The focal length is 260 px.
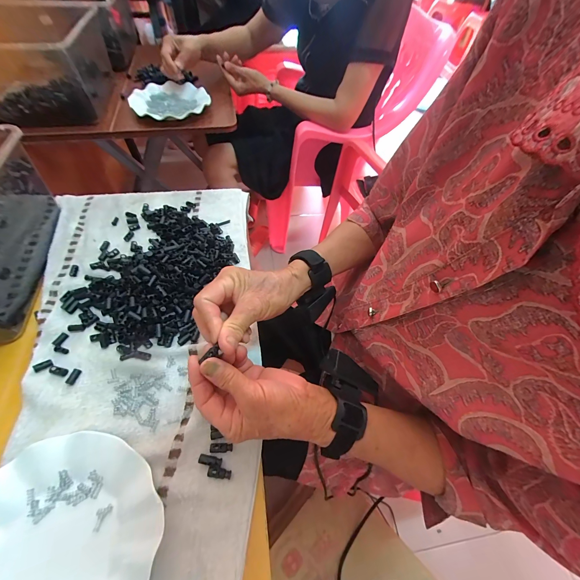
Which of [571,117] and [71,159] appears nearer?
[571,117]

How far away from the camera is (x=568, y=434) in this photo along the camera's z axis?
160 mm

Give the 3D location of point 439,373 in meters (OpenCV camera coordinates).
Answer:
(0.137, 0.077, 0.240)

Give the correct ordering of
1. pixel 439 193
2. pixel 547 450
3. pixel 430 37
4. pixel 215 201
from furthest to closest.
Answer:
pixel 430 37, pixel 215 201, pixel 439 193, pixel 547 450

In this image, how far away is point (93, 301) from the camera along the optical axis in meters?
0.369

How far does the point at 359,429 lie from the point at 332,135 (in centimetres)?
73.1

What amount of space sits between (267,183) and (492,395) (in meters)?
0.807

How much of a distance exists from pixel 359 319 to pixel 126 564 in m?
0.319

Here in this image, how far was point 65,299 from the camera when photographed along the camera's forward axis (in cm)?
37.3

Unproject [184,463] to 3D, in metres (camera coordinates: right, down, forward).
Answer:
(-0.114, 0.187, 0.280)

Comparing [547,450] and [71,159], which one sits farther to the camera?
[71,159]

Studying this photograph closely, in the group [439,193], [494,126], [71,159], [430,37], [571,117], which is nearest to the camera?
[571,117]

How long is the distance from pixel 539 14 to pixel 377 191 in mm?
205

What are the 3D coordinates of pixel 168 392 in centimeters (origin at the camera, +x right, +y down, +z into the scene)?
(-15.1, 12.6, 32.1)

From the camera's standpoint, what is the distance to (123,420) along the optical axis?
300 millimetres

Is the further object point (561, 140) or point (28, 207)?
point (28, 207)

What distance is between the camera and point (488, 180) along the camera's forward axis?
7.34 inches

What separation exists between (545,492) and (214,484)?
28.3cm

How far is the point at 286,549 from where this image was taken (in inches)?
17.52

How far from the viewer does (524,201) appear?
16.0 centimetres

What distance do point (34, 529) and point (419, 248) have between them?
44.9 cm

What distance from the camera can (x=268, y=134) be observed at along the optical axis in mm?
791

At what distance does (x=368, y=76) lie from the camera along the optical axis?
2.103 ft
